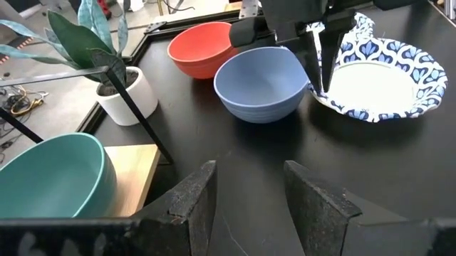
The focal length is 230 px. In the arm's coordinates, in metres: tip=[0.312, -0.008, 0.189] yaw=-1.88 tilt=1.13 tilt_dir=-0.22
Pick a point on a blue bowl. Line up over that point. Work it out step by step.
Blue bowl: at (260, 84)
Where the gripper would land: below the image
Error right in the image ≈ 0.015 m
Error up in the image ≈ 0.289 m
Image right, in the arm's axes = (cos(yaw), sin(yaw)) = (cos(-1.88), sin(-1.88)) = (-0.304, -0.953)
Image up, in the arm's axes = (-sin(yaw), cos(yaw)) = (0.953, -0.304)
Move = error right × image right + error up × image up = 0.015 × (-0.304, -0.953) + 0.289 × (0.953, -0.304) = (0.271, -0.102) m
New position = tip + move = (0.312, -0.008) + (0.271, -0.102) = (0.583, -0.110) m
Length of the move = √(0.271² + (-0.102)²) = 0.290 m
Lined up before the move (within 0.02 m)? 0.290 ≥ 0.02, so no
